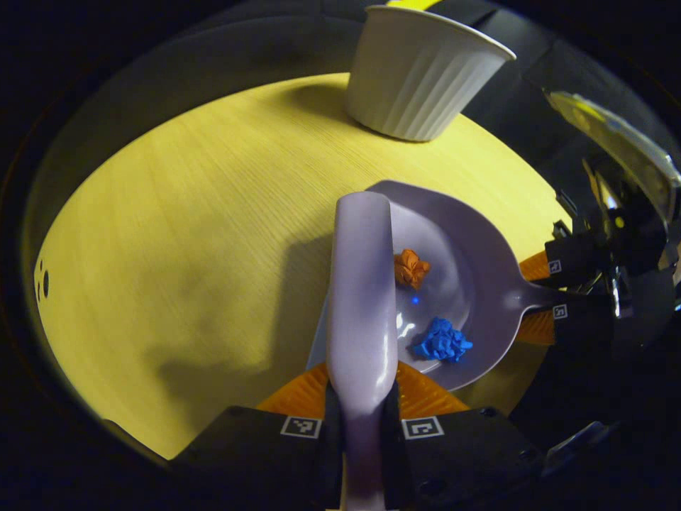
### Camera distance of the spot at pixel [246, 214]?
Looks like 21.4cm.

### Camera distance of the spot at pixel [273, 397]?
Looks like 9.0cm.

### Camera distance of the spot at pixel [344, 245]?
Looks like 13.1cm.

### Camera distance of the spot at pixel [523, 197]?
Looks like 31.0cm.

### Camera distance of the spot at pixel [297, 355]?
Looks like 17.4cm.

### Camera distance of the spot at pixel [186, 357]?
Looks like 15.2cm.

